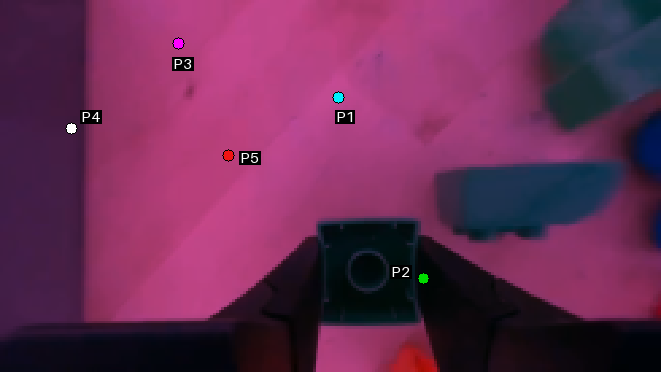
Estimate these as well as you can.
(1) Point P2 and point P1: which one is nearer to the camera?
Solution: Point P2.
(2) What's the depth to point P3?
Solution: 13.2 centimeters.
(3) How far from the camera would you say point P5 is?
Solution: 13.1 centimeters.
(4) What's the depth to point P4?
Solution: 13.1 centimeters.
